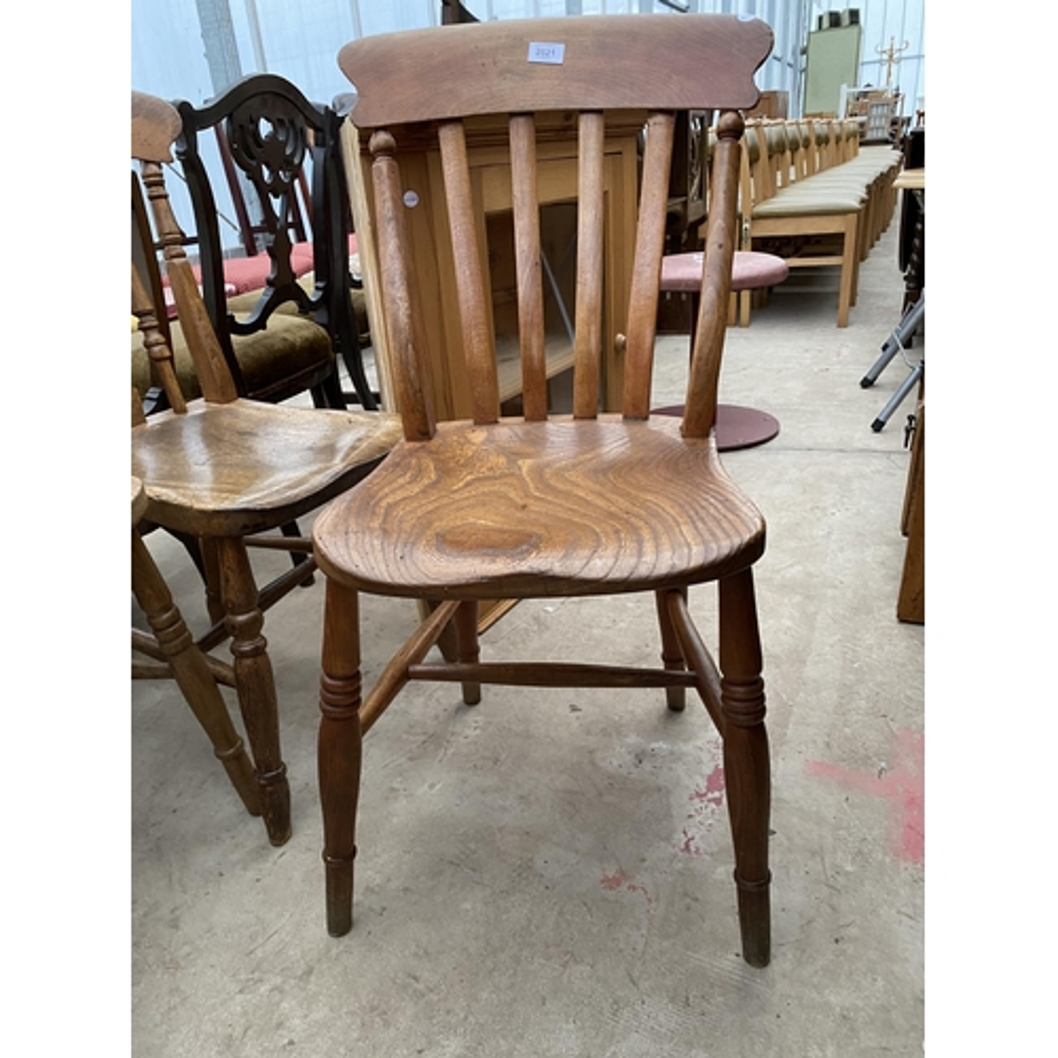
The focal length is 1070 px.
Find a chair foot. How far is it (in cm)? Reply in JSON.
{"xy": [745, 760], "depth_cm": 100.6}
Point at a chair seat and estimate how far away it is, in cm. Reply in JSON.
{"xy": [540, 513], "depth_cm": 99.1}
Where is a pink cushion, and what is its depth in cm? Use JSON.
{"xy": [741, 271], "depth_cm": 243.6}
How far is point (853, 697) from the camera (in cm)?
144.8
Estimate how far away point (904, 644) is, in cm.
155.4
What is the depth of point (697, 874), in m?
1.188
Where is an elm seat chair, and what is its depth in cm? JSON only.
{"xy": [536, 460], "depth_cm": 112.4}
